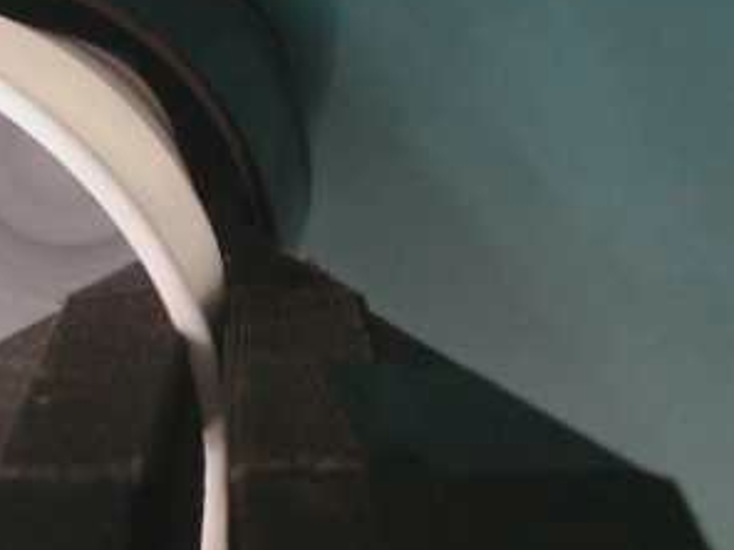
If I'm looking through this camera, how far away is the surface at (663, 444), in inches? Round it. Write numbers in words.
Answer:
Ten inches
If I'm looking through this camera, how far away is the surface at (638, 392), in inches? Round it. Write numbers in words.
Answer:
Ten inches
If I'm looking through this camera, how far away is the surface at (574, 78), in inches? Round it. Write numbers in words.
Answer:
Nine inches
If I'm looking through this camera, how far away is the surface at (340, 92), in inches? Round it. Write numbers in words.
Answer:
Nine inches
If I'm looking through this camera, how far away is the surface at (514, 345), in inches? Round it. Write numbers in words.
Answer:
Nine inches
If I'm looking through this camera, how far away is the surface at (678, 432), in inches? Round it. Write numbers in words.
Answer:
Ten inches
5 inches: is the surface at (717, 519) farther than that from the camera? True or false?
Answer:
True
